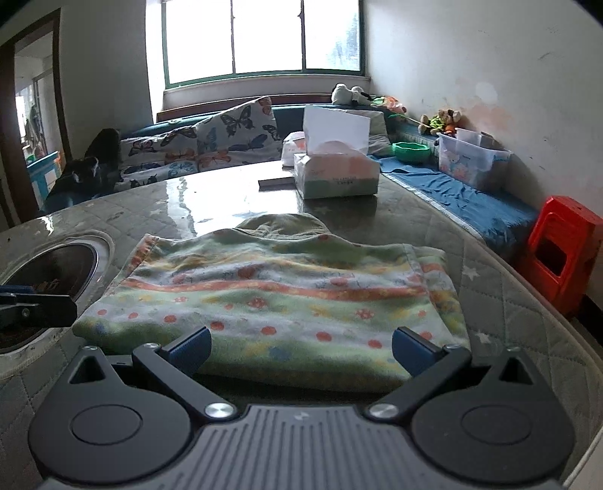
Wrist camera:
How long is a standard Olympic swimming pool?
50 metres
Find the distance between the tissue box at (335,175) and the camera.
Around 39.8 centimeters.
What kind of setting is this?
It is a lived-in room at home, with a table covered by a grey quilted-look cloth in front of a window.
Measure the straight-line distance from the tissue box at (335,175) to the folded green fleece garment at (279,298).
Around 25.3 centimeters.
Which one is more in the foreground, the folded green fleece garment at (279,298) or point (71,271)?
The folded green fleece garment at (279,298).
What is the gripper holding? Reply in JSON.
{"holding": null}
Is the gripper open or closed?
Wide open
